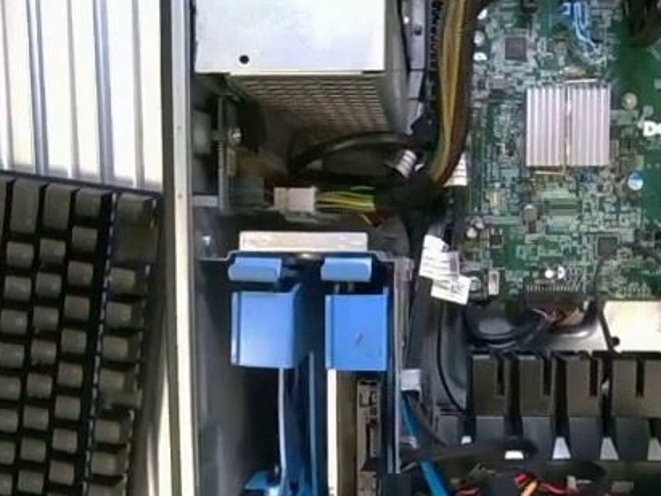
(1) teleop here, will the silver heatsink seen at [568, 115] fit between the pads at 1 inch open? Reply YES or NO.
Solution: NO
